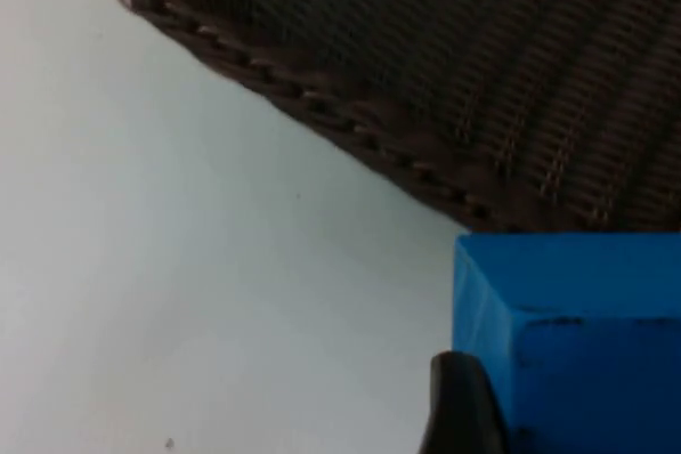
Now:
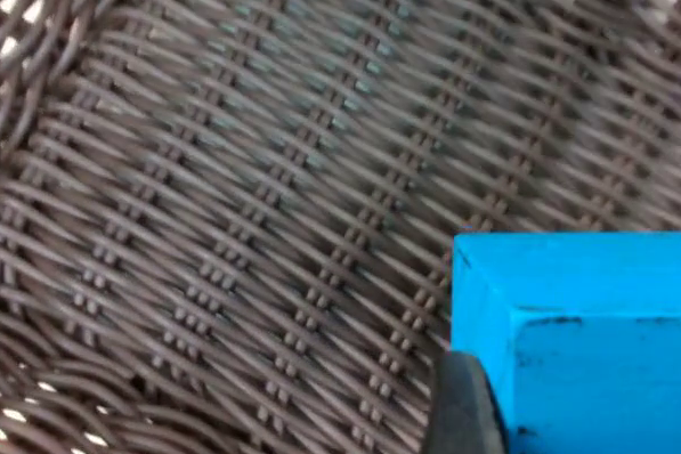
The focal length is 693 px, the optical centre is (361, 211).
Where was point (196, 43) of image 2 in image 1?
out of view
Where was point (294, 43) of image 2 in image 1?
out of view
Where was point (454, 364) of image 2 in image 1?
on the gripper
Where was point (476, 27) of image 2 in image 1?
out of view
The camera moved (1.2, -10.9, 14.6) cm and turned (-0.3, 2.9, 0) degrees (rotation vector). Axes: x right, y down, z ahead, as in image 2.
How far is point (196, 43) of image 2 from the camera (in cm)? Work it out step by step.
Match in image 1: out of view, so can't triangulate
Depth ≈ 17.3 cm
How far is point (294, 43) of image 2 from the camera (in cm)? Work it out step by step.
Match in image 1: out of view, so can't triangulate
Depth ≈ 17.4 cm
